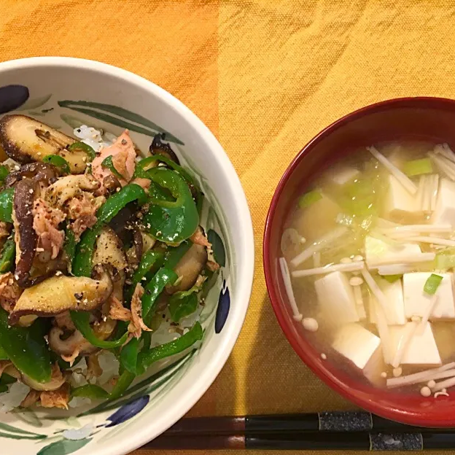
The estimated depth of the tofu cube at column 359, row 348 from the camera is 32.0cm.
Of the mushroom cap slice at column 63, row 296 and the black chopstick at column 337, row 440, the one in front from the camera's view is the mushroom cap slice.
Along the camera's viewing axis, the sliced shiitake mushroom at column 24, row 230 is 26.0cm out.
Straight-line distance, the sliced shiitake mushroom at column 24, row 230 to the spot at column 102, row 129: 7.2cm.
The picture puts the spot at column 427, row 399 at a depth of 31.8cm.
